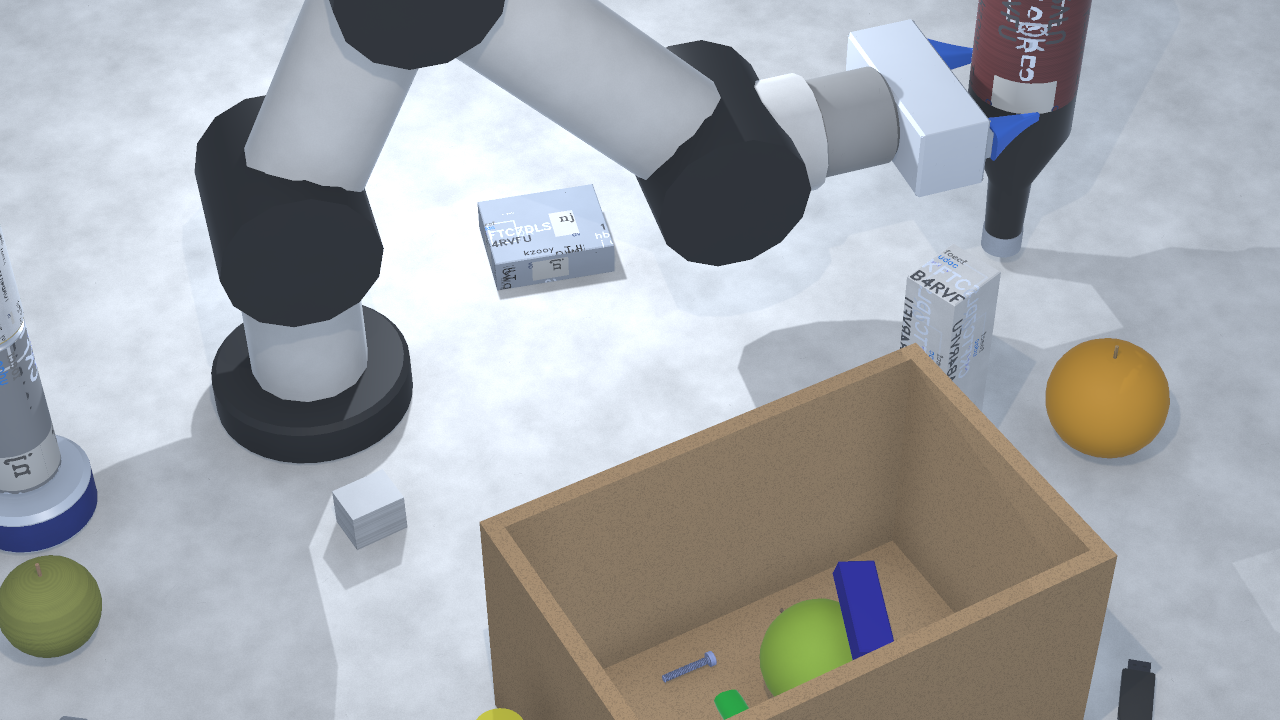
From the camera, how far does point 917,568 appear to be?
1.48 metres

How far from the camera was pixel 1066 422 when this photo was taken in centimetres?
152.3

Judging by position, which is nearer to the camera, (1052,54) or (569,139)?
(1052,54)

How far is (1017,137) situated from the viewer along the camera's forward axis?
158.2 cm

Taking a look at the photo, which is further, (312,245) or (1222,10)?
(1222,10)

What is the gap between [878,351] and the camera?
5.364ft

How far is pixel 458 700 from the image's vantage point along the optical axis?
4.631 feet

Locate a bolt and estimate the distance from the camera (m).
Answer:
(691,666), 1.417 m

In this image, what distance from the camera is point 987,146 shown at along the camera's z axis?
154.2 cm

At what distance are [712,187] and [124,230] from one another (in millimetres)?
513

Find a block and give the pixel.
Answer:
(862, 606)

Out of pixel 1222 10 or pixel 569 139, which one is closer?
pixel 569 139

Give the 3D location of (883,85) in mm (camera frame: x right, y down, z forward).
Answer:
(166, -187, 1538)

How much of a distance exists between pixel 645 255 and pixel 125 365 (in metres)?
0.39

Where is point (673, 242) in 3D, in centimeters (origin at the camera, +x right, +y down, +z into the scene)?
(2.2, -7.8, 150.6)

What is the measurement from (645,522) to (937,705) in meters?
0.21

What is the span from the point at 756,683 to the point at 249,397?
41.0 centimetres

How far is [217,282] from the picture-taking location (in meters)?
1.70

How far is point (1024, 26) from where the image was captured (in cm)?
151.9
